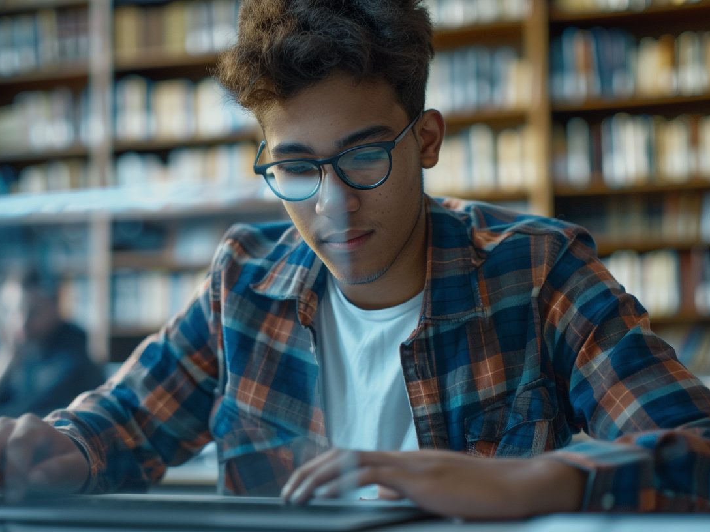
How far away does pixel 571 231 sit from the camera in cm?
102

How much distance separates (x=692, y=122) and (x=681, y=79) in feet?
0.57

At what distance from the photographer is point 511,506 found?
571 millimetres

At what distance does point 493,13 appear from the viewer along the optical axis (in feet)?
9.78

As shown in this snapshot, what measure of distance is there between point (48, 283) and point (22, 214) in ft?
0.22

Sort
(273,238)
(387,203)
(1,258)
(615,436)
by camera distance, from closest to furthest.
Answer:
(1,258) < (615,436) < (387,203) < (273,238)

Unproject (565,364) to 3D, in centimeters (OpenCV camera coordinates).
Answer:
(27, 13, 94)

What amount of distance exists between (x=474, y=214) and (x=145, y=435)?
60cm

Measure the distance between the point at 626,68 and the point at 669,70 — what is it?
0.51 ft

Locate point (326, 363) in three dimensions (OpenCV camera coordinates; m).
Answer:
(-0.04, 0.14, 1.08)

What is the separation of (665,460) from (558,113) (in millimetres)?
2593

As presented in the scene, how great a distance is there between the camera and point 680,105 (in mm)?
2970

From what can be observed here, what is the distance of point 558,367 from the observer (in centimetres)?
96

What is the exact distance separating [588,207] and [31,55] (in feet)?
8.81

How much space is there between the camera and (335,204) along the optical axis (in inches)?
37.1

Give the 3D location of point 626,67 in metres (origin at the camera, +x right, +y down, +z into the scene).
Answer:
(1.06, -0.78, 2.89)

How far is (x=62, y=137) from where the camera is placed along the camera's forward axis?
3420mm

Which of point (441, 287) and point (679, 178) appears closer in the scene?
point (441, 287)

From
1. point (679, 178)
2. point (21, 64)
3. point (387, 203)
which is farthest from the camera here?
point (21, 64)

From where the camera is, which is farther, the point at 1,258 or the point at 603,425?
the point at 603,425

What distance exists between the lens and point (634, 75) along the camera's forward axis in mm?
2908

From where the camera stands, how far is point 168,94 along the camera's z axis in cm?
330

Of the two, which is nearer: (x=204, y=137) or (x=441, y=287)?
(x=441, y=287)
